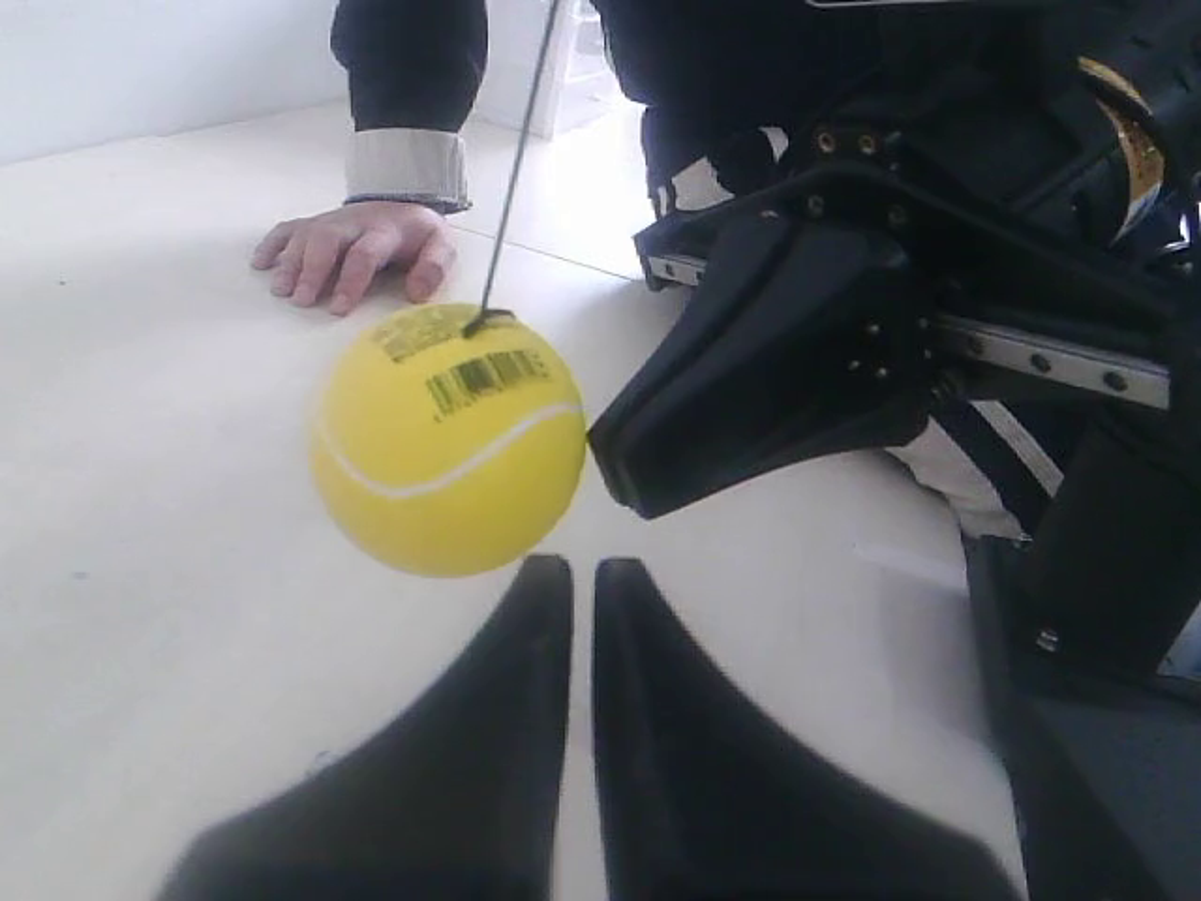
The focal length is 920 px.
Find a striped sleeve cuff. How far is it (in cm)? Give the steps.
Location: (398, 164)
Endpoints: (348, 171), (464, 171)
Size in pixels = 464 - 348 = 116 px
Real size: about 8.5 cm
Depth = focal length * real size / size in pixels = 920 * 8.5 / 116 = 67.4 cm
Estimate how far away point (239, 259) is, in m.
0.63
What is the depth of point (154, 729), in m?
0.29
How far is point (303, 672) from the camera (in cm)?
32.2
